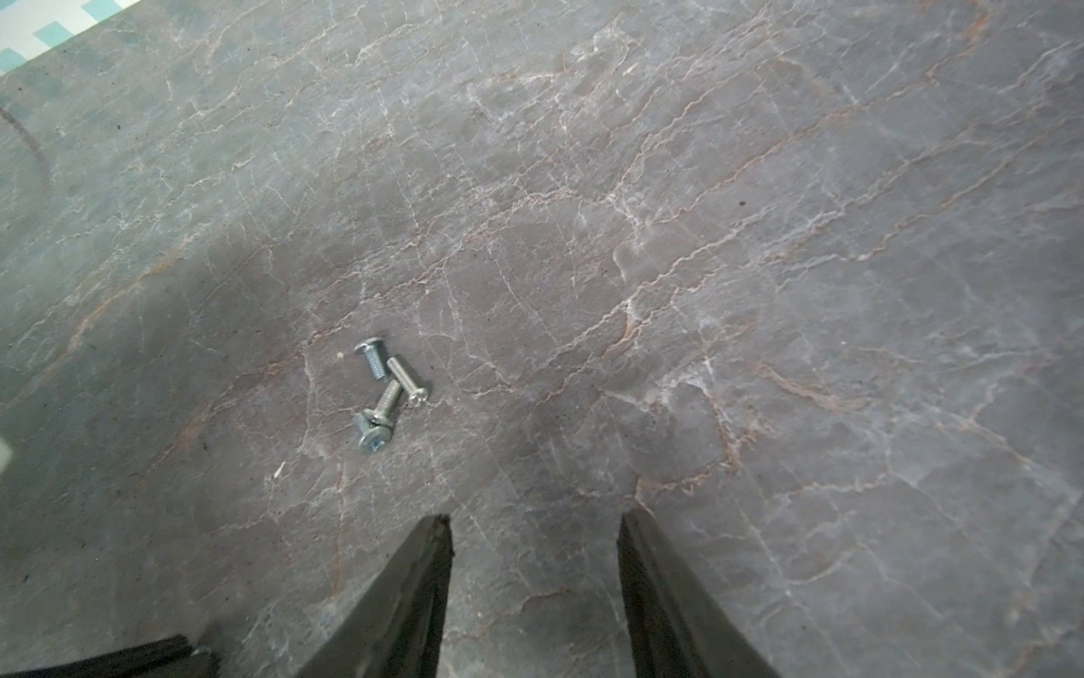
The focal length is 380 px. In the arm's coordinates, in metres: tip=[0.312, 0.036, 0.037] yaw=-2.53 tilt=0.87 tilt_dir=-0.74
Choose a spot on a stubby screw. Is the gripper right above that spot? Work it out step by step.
Stubby screw: at (415, 391)
Spot straight below the gripper: (558, 533)
Error right in the image: about -0.051 m
Error up in the image: about 0.043 m
Image right, in the arm's axes = (cos(yaw), sin(yaw)) = (cos(-2.53), sin(-2.53)) = (-0.819, -0.574)
Image up, in the arm's axes = (-sin(yaw), cos(yaw)) = (0.574, -0.819)
Move = error right * image right + error up * image up = -0.051 * (-0.819, -0.574) + 0.043 * (0.574, -0.819) = (0.066, -0.006) m
New position = tip + move = (0.312, 0.036) + (0.066, -0.006) = (0.378, 0.030) m
Length of the move = sqrt(0.066^2 + (-0.006)^2) = 0.066 m
Lined up (within 0.02 m)? 0.066 >= 0.02, so no
